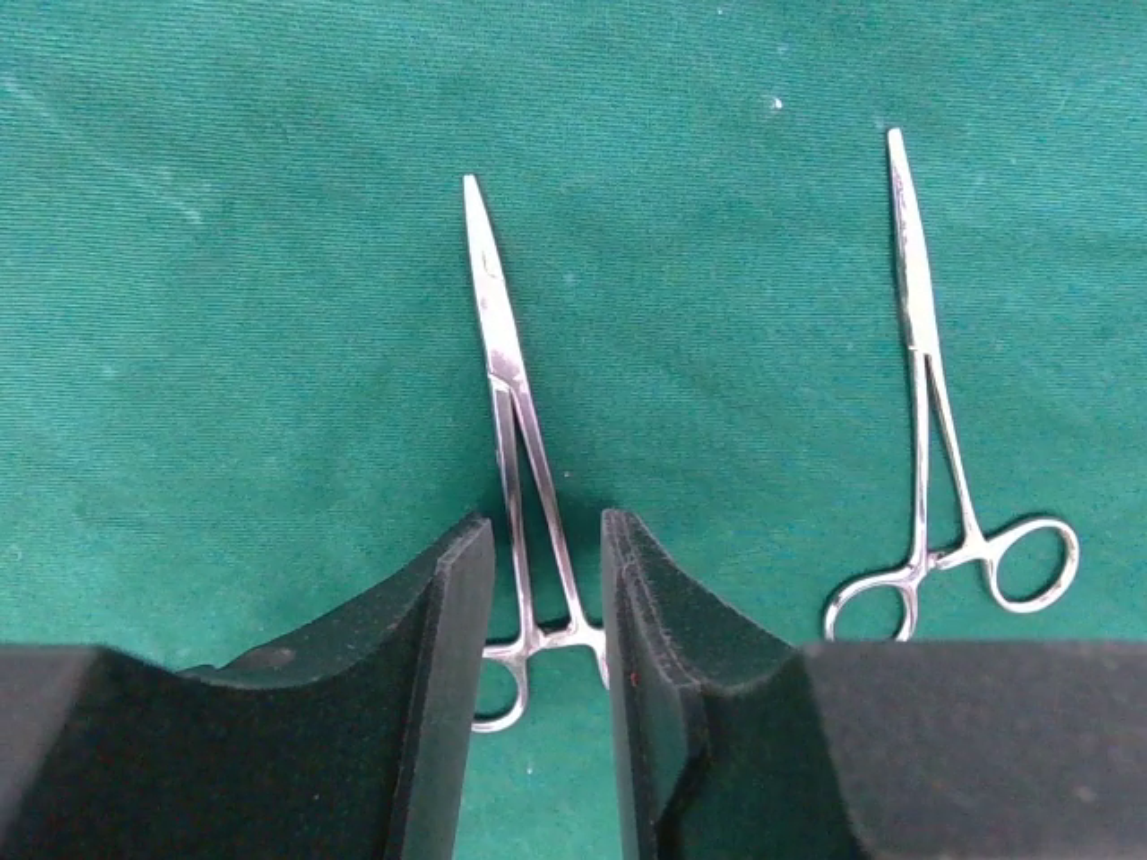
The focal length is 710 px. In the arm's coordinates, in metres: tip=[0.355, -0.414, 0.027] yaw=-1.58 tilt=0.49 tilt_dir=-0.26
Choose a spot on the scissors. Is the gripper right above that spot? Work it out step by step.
Scissors: at (918, 305)
Where the gripper would land: (545, 522)
Error right in the picture ≈ 0.076 m
Error up in the picture ≈ 0.045 m
Picture right, in the arm's axes = (cos(yaw), sin(yaw)) = (cos(-1.58), sin(-1.58)) = (-0.009, -1.000)
Picture up, in the arm's axes = (-sin(yaw), cos(yaw)) = (1.000, -0.009)
Move = error right × picture right + error up × picture up = 0.076 × (-0.009, -1.000) + 0.045 × (1.000, -0.009) = (0.044, -0.076) m
Target = tip + move = (0.355, -0.414) + (0.044, -0.076) = (0.399, -0.490) m
Distance to move = √(0.044² + (-0.076)²) = 0.088 m
Lined up (within 0.02 m)? 0.088 ≥ 0.02, so no
